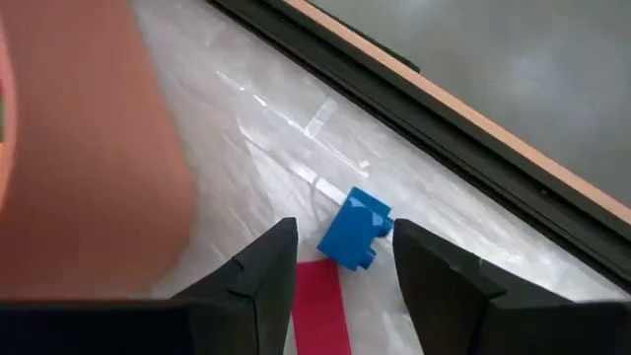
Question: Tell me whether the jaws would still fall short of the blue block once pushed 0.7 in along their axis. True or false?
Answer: true

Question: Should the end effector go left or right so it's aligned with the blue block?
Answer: right

